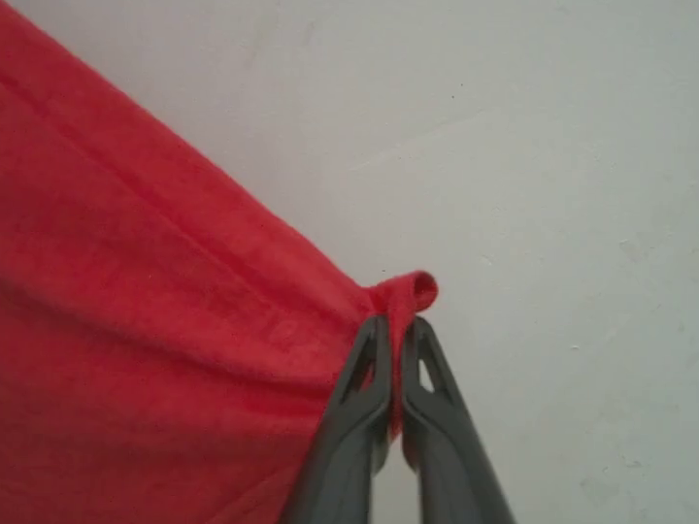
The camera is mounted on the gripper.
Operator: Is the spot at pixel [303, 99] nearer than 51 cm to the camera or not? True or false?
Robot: true
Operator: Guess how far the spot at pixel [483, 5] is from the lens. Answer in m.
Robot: around 0.189 m
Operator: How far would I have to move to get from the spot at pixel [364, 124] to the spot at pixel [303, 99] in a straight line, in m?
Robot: around 0.029 m
